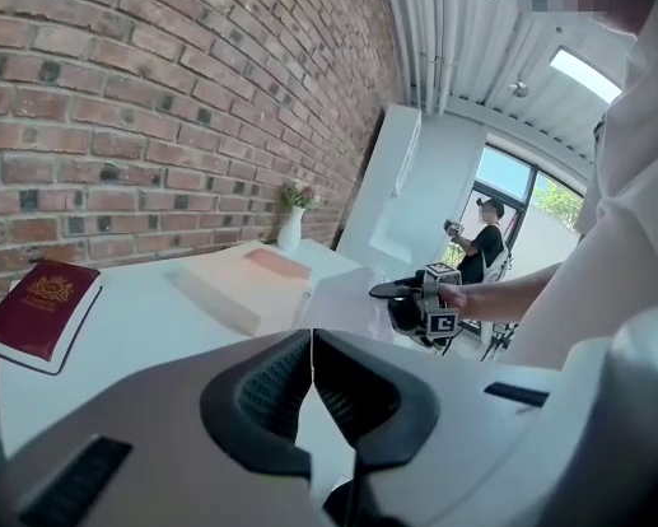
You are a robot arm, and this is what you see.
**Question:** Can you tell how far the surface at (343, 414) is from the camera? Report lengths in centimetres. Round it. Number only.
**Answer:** 9

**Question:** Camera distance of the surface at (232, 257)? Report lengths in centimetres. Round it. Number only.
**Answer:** 54

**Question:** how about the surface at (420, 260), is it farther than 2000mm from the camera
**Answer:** Yes.

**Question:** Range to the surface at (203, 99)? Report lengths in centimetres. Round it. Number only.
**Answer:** 32

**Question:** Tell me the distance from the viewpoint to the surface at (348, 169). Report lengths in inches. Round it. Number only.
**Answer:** 53

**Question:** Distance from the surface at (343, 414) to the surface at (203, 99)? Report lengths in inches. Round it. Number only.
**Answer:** 25

